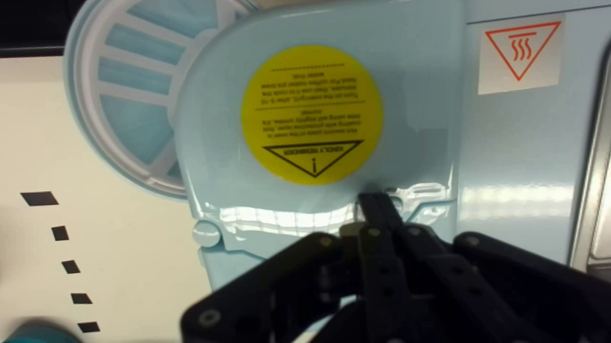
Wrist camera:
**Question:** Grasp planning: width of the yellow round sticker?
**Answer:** 6.8 cm.

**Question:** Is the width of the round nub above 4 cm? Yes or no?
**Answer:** No.

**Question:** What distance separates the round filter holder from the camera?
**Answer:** 18.9 cm.

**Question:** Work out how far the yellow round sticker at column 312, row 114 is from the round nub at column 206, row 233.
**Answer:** 9.1 cm.

